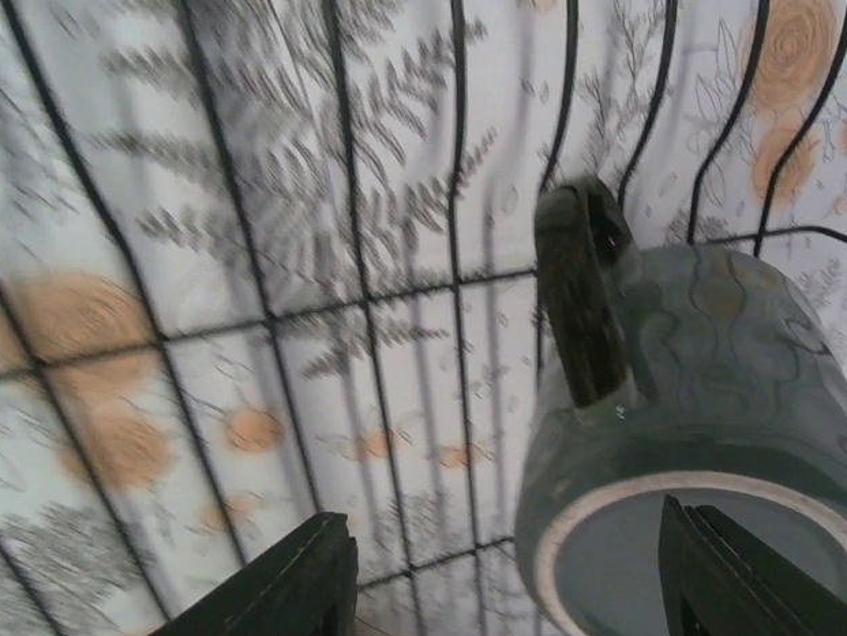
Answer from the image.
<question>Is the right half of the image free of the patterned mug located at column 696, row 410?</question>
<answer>no</answer>
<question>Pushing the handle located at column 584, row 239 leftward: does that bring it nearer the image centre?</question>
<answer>yes</answer>
